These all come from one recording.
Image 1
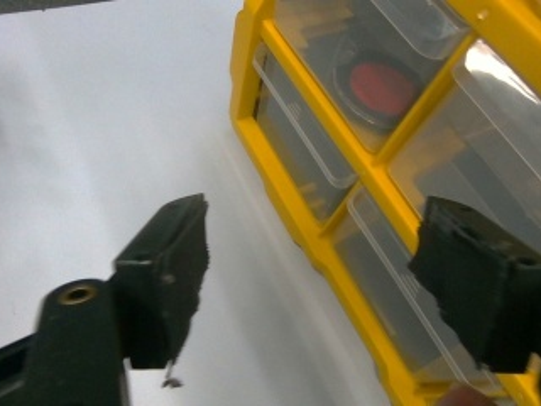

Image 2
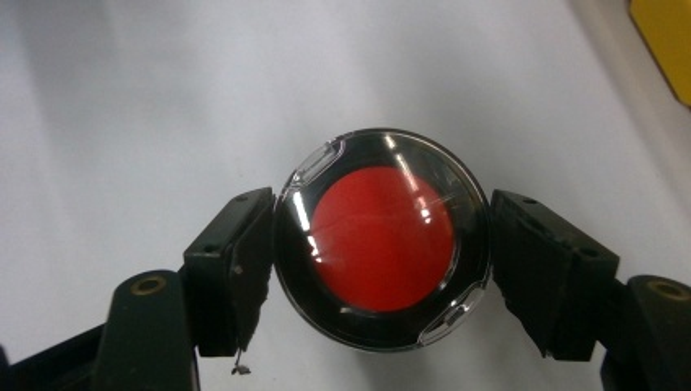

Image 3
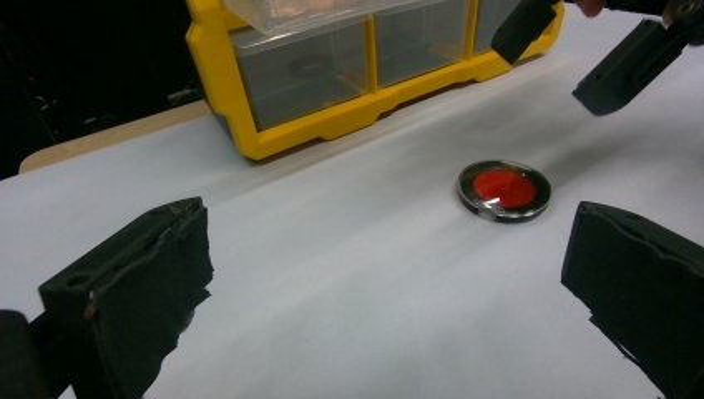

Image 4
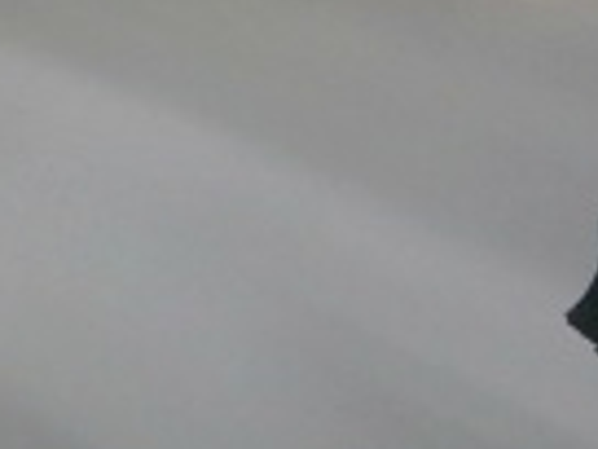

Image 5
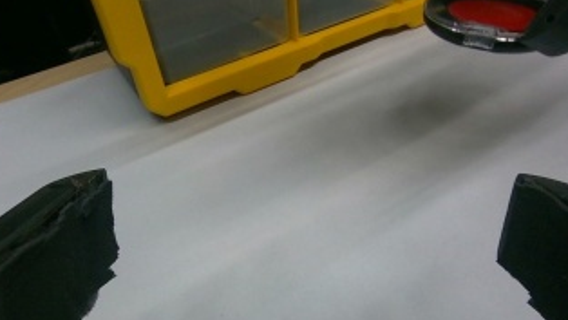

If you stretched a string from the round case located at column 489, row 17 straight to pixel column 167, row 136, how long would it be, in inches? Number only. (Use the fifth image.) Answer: 8.4
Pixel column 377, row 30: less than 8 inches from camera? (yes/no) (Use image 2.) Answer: Yes
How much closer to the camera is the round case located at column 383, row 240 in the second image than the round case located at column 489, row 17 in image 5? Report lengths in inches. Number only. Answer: 4.0
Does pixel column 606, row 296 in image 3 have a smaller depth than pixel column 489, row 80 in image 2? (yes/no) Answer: Yes
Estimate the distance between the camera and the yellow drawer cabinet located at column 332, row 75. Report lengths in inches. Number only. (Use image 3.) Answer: 12.2
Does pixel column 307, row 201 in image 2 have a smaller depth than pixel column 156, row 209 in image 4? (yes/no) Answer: Yes
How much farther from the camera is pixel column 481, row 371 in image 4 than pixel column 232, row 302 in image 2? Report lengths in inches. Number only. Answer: 5.0
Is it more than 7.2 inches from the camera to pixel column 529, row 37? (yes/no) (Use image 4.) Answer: Yes
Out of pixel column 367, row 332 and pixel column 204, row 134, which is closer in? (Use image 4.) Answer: pixel column 367, row 332
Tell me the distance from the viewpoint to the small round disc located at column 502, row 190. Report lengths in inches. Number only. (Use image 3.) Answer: 9.7
